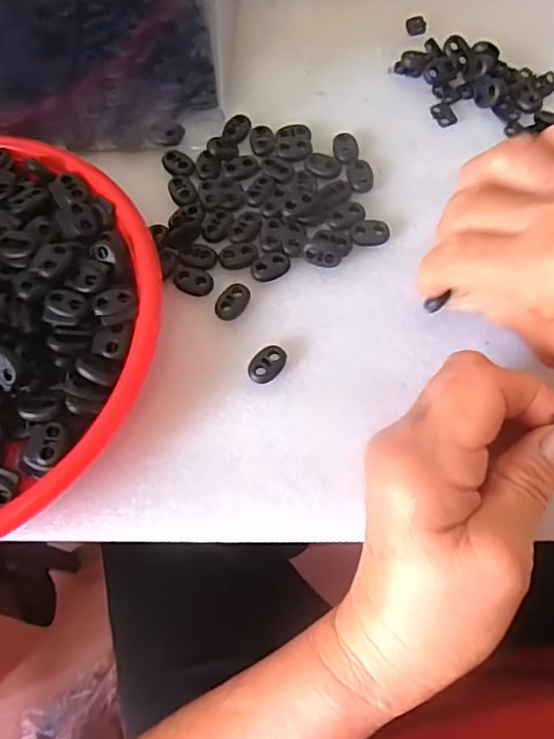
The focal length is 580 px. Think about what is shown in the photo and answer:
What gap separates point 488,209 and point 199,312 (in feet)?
0.499

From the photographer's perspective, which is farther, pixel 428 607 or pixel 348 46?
pixel 348 46

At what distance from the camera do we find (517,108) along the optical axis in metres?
0.354

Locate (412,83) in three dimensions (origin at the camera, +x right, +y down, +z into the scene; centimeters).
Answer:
(8.6, -18.3, 37.1)

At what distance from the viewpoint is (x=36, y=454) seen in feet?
0.883

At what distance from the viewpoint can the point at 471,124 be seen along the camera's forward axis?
0.354m

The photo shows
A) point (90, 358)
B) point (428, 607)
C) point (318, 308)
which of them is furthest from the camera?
point (318, 308)

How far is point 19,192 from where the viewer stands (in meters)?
0.311

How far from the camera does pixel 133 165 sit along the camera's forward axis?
13.65 inches

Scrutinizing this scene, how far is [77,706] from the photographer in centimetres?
81.5

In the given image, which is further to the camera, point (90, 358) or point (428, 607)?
point (90, 358)

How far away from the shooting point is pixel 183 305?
0.313 meters

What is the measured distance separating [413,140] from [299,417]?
190 millimetres

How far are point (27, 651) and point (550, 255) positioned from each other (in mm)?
1057

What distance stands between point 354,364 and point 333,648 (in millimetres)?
133

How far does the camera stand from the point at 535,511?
21.0 centimetres

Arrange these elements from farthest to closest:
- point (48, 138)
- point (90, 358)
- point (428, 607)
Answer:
1. point (48, 138)
2. point (90, 358)
3. point (428, 607)

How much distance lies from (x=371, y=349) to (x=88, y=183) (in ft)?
0.582

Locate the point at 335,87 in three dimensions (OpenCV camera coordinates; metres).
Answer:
(0.038, -0.181, 0.372)

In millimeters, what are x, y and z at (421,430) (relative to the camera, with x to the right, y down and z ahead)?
(53, 22, 211)

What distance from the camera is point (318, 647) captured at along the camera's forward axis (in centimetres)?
23.2

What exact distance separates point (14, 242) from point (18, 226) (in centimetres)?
1.1

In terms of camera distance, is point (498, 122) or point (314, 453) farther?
point (498, 122)
